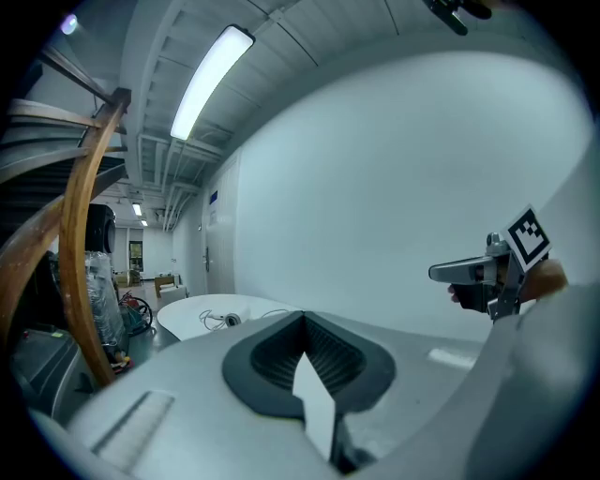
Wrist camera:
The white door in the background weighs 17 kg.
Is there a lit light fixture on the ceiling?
Yes, there is.
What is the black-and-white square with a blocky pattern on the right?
A fiducial marker tag
The spot at pixel column 227, row 322 closer than 0.2 m to the lens?
No
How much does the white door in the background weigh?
The white door weighs 17 kg.
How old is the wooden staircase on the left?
The photo can't show how old the staircase is.
Give me the range from the camera to the spot at column 286, row 260. Answer in m. No need to be exact.
0.79 m
